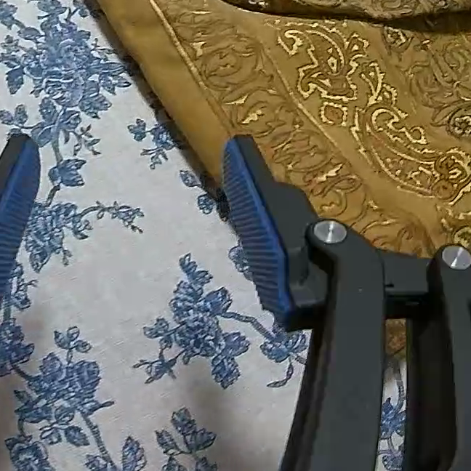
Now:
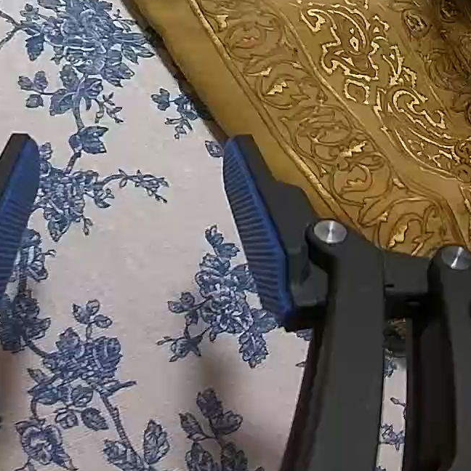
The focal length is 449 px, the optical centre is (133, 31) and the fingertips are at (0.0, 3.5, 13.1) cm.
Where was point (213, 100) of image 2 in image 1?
[189, 129]
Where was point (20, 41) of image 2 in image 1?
[1, 74]
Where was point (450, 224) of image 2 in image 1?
[425, 244]
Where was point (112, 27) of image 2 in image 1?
[90, 57]
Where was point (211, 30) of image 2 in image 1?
[187, 58]
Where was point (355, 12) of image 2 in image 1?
[333, 31]
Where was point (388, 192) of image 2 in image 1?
[362, 215]
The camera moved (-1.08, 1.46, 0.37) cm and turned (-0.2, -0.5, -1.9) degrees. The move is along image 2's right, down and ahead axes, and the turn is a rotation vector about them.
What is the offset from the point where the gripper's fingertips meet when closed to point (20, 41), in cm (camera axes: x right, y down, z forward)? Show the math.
In image 1: (1, 74)
Lens distortion: small
Without the rotation = (1, 74) rotated by (0.2, 0.5, 1.9) degrees = (4, 68)
Parallax in y = 68 - 41 = 27 px
Pixels from centre = 68 - 31 = 37 px
Depth = (focal length * move down - pixels from centre * move ahead) / parallax = (449 * 1.46 - 37 * 0.37) / 27 = (655.54 - 13.69) / 27 = 641.85 / 27 = 23.8 cm
Right of the camera = (x - centre x) * depth / focal length = (20 - 133) * 23.8 / 449 = -6.0 cm
Down from the camera = (y - centre y) * depth / focal length = (41 - 31) * 23.8 / 449 = 0.5 cm
From the fingertips = (right, down, depth) - fingertips = (-6.0, 0.5, 23.8) - (0.0, 3.5, 13.1) = (-6.0, -3.0, 10.7) cm
If I closed now, would that point be between the fingertips? no
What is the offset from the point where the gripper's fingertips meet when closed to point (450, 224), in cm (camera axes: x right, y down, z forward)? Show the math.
In image 1: (425, 244)
Lens distortion: too large to triangulate
Estimated depth ~ 13.4 cm
Right of the camera ~ 12.7 cm
Down from the camera ~ 7.7 cm
From the fingertips = (right, down, depth) - fingertips = (12.7, 7.7, 13.4) - (0.0, 3.5, 13.1) = (12.7, 4.2, 0.3) cm
If I closed now, would that point be between the fingertips? no
